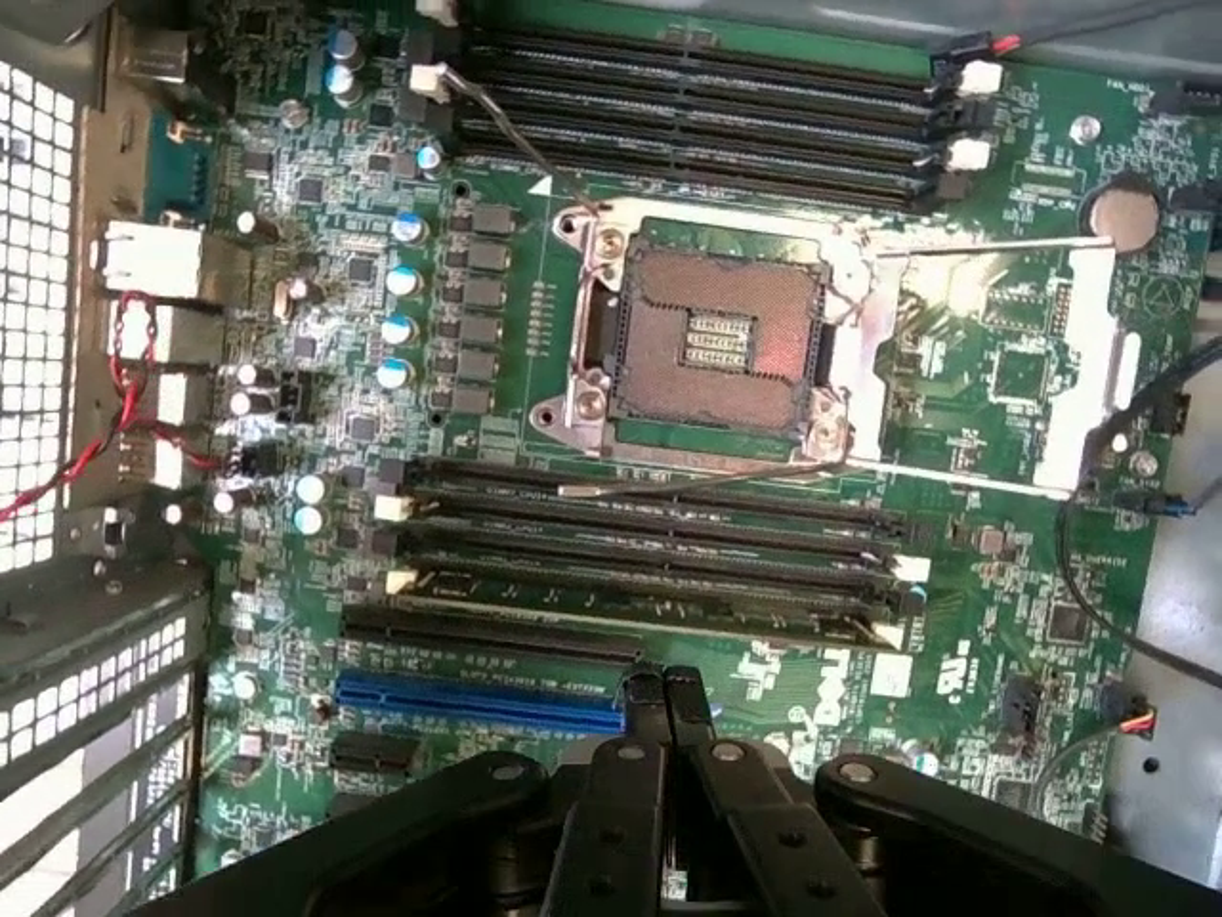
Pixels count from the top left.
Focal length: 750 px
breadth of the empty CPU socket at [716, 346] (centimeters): 5.6
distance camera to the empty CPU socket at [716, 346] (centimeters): 21.9
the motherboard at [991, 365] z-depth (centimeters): 22.1
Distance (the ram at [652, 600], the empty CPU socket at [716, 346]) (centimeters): 7.6
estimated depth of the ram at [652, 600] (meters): 0.218
